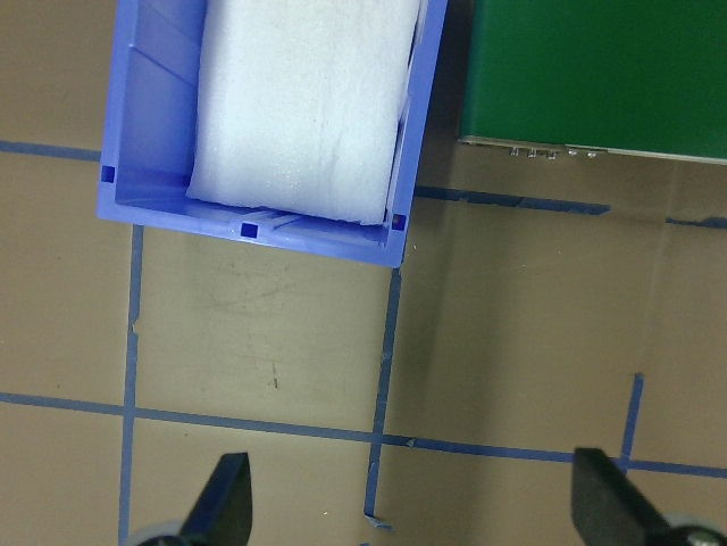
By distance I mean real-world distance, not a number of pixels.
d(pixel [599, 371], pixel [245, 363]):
34 centimeters
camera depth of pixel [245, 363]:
50 centimeters
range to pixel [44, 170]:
47 centimeters
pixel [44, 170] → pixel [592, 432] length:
57 centimeters
